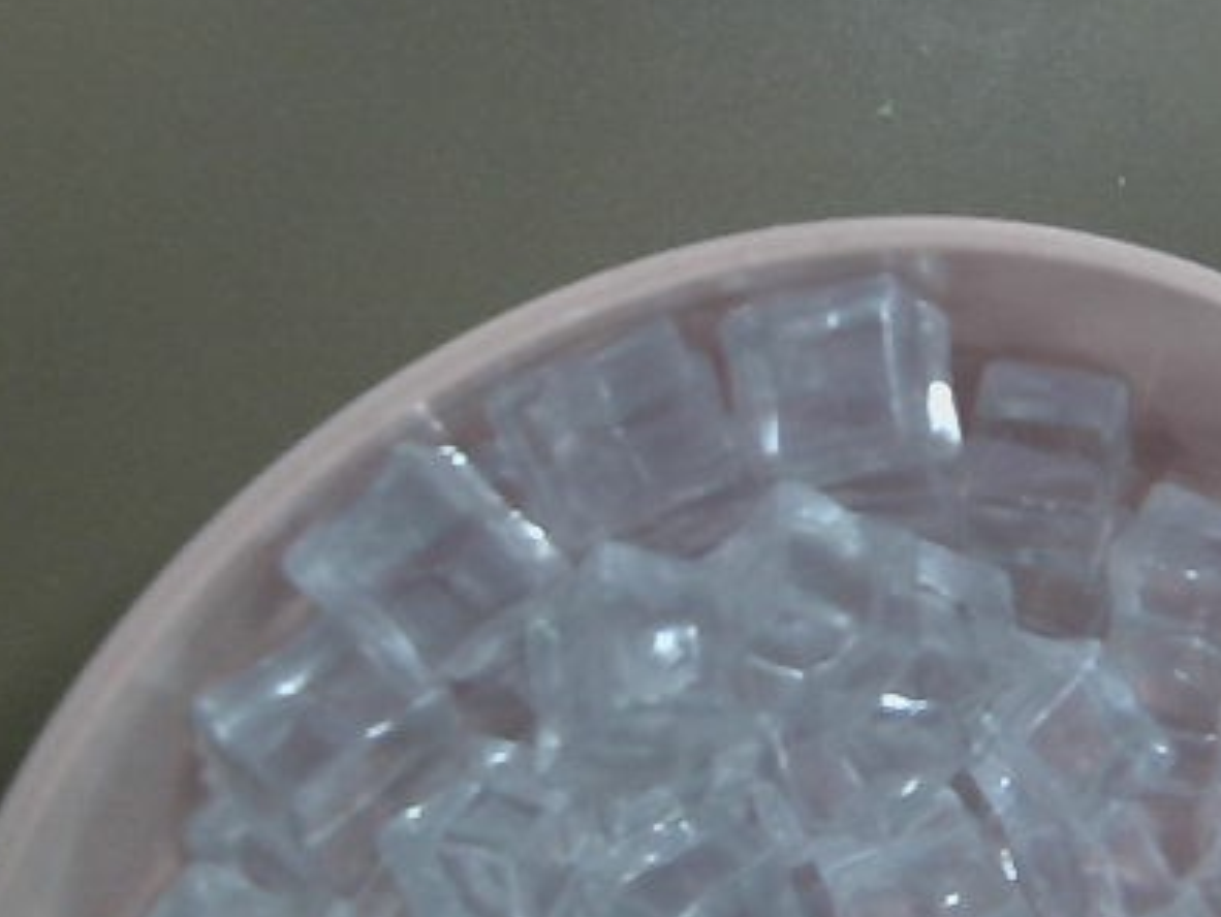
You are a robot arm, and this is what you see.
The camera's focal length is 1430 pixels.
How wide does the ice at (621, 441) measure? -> Approximately 2.6 cm.
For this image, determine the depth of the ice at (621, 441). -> Its depth is about 17.1 cm.
